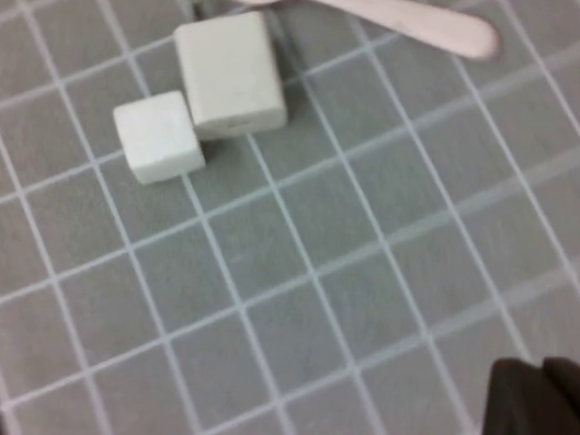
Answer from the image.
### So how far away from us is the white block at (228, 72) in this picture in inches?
13.1 in

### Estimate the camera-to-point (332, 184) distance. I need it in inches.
13.8 in

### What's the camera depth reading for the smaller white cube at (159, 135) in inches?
12.7 in

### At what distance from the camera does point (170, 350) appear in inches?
12.9 in

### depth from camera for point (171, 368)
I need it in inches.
12.8 in

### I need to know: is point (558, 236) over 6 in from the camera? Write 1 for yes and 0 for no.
1

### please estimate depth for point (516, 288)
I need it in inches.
13.4 in

